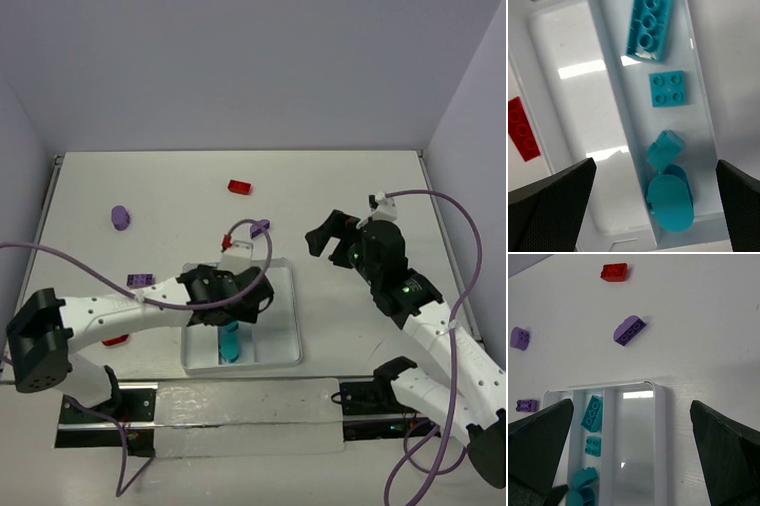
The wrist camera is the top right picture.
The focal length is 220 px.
Operator: In order to align with the red brick located at (517, 136), should the arm translate left or right?
A) left B) right
Robot: A
Operator: how far do I still have to push forward to be even with the red brick located at (517, 136)
A) 106 mm B) 66 mm
Robot: B
Operator: If we only count the gripper's forward direction, how far is the long brick located at (648, 29) from the fingertips?
A) 176 mm B) 71 mm C) 112 mm D) 277 mm
Robot: C
Operator: how far left-right is the long brick located at (648, 29) relative to the hand
Robot: Left 8 mm.
